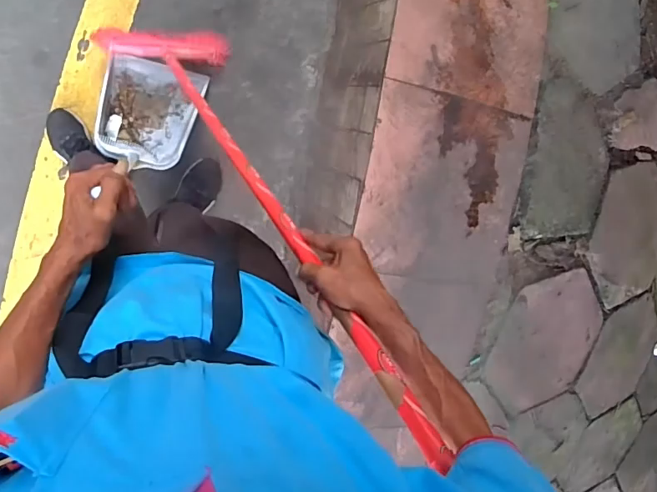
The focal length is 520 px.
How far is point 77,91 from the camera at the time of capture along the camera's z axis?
1.172 metres

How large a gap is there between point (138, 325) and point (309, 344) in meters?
0.190

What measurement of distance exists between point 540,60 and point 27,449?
1.242 m

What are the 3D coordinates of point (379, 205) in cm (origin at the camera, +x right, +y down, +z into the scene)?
(10.6, -8.1, 105.5)

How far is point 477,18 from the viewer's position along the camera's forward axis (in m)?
1.017

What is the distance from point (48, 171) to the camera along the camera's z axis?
46.49 inches

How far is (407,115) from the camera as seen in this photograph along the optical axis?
1.024 m

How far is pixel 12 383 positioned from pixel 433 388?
0.403m

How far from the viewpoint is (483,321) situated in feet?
4.055

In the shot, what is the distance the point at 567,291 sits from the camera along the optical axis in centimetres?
129.9

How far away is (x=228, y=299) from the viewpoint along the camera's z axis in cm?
52.9

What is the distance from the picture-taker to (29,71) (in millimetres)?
1098

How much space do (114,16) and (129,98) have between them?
0.737 ft

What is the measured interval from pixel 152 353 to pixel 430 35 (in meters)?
0.853

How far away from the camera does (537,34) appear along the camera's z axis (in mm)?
1078

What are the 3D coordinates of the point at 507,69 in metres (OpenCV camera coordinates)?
(0.427, -0.377, 1.074)

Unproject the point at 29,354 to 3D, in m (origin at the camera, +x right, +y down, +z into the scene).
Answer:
(-0.270, 0.109, 0.412)
